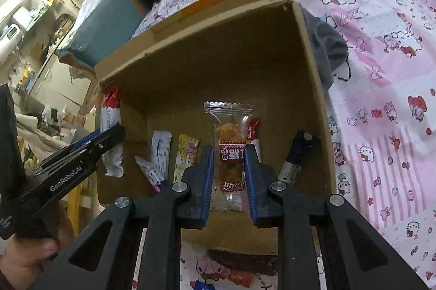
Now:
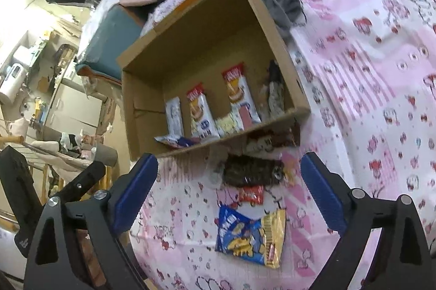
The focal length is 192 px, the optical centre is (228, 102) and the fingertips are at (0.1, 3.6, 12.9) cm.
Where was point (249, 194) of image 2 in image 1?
[235, 276]
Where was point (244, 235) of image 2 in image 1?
out of view
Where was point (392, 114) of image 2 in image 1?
[415, 227]
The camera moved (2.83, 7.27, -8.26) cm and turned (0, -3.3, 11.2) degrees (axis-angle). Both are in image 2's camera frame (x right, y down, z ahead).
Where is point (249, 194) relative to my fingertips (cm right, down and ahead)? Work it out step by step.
Same point in image 1: (235, 276)
Lens distortion: too large to triangulate
Depth ≈ 23.3 cm
Right of the camera ≈ 2.7 cm
Down from the camera ≈ 12.3 cm
Offset = (right, down, depth) − fingertips = (2.7, 12.3, 23.3) − (0.1, 3.6, 12.9) = (2.6, 8.7, 10.4) cm
Is that point where the fingertips would close? no
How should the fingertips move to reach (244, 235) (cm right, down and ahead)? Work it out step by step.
Same point in image 1: out of view, so can't triangulate
Depth ≈ 19.1 cm
Right of the camera ≈ 1.9 cm
Down from the camera ≈ 16.2 cm
Offset = (right, down, depth) − fingertips = (1.9, 16.2, 19.1) − (0.1, 3.6, 12.9) = (1.8, 12.6, 6.2) cm
Is that point where the fingertips would close? no
